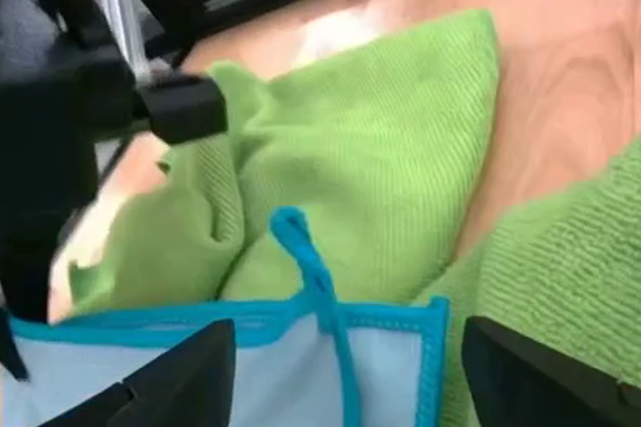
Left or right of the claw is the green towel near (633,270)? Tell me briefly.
Right!
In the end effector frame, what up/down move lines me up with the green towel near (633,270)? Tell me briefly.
A correction of 15 mm up.
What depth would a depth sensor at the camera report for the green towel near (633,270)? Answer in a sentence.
I'd estimate 106 mm.
